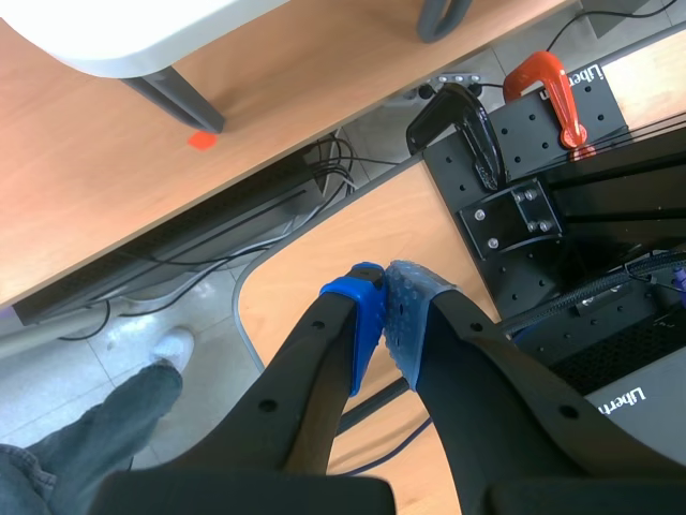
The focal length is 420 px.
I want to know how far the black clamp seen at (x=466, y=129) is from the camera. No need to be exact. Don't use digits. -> three hundred ninety-five millimetres
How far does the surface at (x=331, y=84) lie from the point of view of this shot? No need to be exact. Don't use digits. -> four hundred seventeen millimetres
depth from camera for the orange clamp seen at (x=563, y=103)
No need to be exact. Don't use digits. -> three hundred ninety-six millimetres
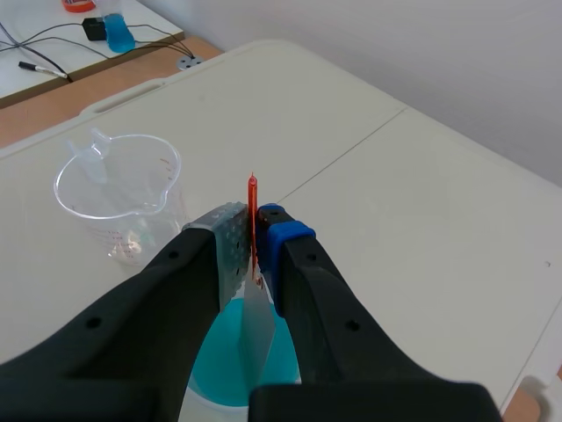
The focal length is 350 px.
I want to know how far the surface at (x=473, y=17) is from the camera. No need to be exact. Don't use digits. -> four hundred eighty-seven millimetres
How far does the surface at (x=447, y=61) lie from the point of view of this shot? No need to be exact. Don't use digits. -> five hundred forty-six millimetres
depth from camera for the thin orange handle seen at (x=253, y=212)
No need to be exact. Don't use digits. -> one hundred twenty-six millimetres
